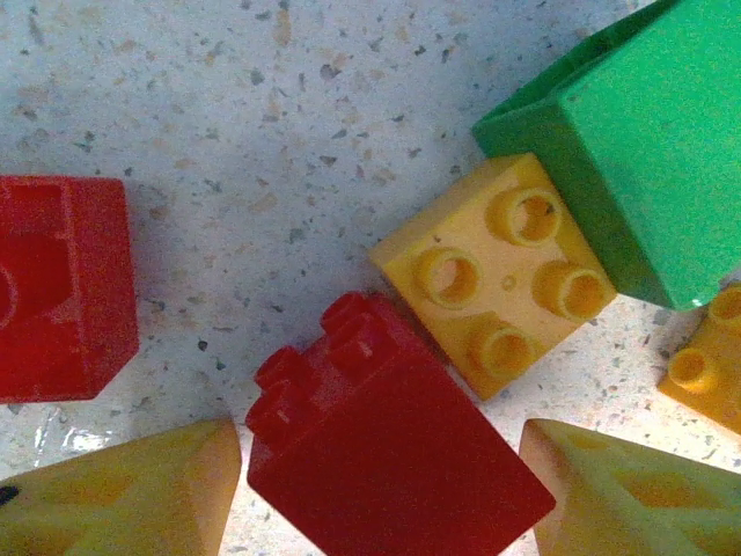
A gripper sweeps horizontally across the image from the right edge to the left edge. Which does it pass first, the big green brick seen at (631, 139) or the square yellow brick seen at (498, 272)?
The big green brick

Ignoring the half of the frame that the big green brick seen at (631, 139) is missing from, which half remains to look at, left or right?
Right

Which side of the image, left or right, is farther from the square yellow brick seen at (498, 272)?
Left

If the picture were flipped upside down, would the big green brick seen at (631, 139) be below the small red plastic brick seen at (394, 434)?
Yes

